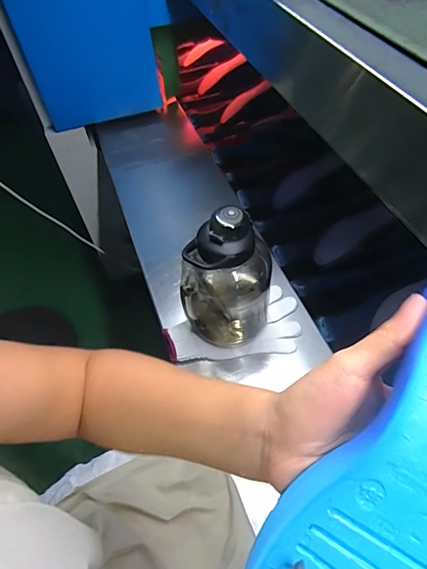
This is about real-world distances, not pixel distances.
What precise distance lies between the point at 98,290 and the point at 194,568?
1298 mm

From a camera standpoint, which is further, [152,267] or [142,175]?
[142,175]

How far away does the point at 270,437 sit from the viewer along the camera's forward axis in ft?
0.737

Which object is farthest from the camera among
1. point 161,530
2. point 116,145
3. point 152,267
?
point 116,145

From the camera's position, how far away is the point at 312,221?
829 millimetres

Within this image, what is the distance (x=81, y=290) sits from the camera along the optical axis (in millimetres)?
1650

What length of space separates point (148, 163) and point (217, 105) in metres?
0.332

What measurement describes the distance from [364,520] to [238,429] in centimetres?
8.0

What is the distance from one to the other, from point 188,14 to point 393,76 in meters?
0.682

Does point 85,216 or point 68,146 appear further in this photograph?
point 85,216

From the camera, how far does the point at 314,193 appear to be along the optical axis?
0.862 meters

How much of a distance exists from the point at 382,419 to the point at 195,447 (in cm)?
12.3

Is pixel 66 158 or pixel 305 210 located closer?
pixel 305 210

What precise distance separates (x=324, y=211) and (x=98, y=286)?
108.1 cm

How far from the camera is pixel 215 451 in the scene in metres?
0.258

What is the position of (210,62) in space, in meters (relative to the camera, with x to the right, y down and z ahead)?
(-0.008, -0.657, 1.185)

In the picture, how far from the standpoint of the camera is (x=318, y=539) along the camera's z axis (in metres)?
0.201

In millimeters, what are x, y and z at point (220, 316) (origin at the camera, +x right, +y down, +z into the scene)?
(11, 51, 642)

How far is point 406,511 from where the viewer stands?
195 mm

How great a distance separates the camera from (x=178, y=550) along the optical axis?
0.475m

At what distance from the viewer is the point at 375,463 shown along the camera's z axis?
0.199m

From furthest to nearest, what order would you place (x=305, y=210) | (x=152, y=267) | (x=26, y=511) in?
1. (x=305, y=210)
2. (x=152, y=267)
3. (x=26, y=511)

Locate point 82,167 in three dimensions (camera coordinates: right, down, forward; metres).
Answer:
(-0.337, -0.302, 1.050)
